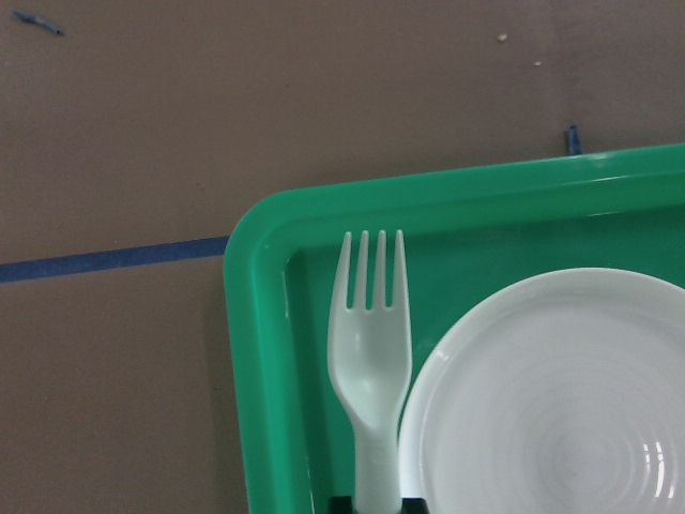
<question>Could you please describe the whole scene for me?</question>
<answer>A green tray with a rounded corner rests on a brown surface, and it holds a white fork and a round white dish. A strip of blue tape runs along the surface to the left of the tray, and a few small bits are scattered near the top. Small dark tips show at the bottom edge, on either side of the fork's handle.</answer>
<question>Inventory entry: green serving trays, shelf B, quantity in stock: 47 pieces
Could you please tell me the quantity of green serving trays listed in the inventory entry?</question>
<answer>47 pieces</answer>
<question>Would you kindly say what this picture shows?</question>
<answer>The picture shows a white fork and a round white dish on a green tray, seen from above on a brown surface.</answer>
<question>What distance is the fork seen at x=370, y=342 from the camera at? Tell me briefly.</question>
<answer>The depth of the fork seen at x=370, y=342 is 16.4cm.</answer>
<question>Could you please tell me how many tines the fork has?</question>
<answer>The fork has four tines.</answer>
